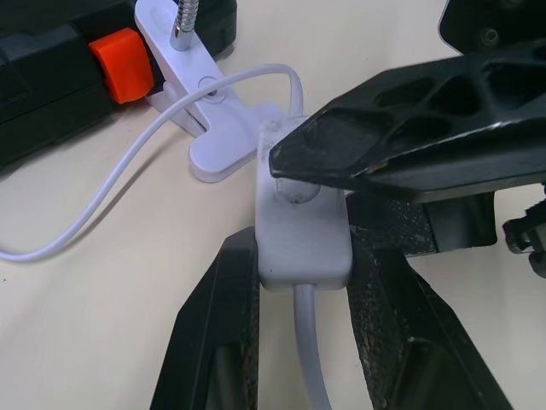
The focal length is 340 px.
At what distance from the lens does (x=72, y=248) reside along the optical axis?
0.17 meters

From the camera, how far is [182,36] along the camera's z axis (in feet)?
0.61

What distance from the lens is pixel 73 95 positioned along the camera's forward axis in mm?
194

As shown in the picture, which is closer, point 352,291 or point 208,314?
point 208,314

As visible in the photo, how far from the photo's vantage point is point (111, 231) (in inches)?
7.00

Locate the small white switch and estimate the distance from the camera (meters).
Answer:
[301,236], 0.086 meters

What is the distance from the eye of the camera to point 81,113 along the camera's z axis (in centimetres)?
20.5

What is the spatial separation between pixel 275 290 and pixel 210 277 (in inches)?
0.89

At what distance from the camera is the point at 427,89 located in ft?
0.21

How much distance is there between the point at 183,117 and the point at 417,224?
0.520 ft

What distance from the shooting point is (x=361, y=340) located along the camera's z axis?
8.1 centimetres

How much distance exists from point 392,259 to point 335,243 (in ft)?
0.05

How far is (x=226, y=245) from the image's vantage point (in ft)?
0.28

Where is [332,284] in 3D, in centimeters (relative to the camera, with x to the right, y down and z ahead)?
(1.5, 2.0, 8.5)

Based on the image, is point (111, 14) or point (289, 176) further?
point (111, 14)

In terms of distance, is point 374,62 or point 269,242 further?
point 374,62

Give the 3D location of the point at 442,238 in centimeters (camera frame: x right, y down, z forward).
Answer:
(5.9, 1.1, 11.8)

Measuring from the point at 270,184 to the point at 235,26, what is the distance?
0.738 ft
